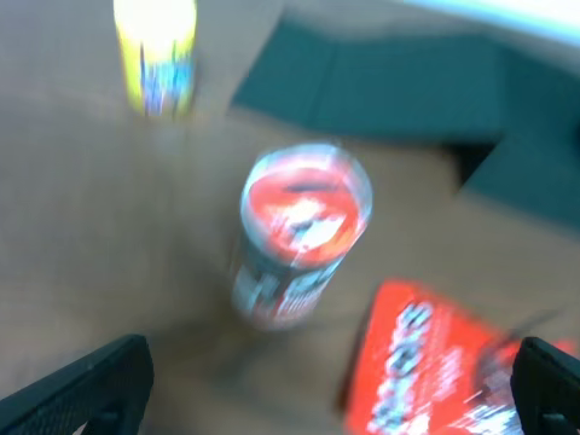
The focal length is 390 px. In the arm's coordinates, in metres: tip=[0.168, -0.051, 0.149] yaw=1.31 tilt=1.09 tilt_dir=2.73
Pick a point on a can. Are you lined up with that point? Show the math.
Can: at (306, 198)
Going straight down, the gripper lands at: (245, 433)
Gap right in the picture ≈ 0.010 m
Gap up in the picture ≈ 0.107 m
Picture right, in the arm's axes = (cos(yaw), sin(yaw)) = (cos(1.31), sin(1.31)) = (0.258, 0.966)
Picture up, in the arm's axes = (-sin(yaw), cos(yaw)) = (-0.966, 0.258)
Move = gap right · picture right + gap up · picture up = 0.010 · (0.258, 0.966) + 0.107 · (-0.966, 0.258) = (-0.101, 0.037) m
Target = tip + move = (0.168, -0.051) + (-0.101, 0.037) = (0.067, -0.014) m
Length of the move = √((-0.101)² + 0.037²) = 0.108 m
Lined up (within 0.02 m)? 0.108 ≥ 0.02, so no
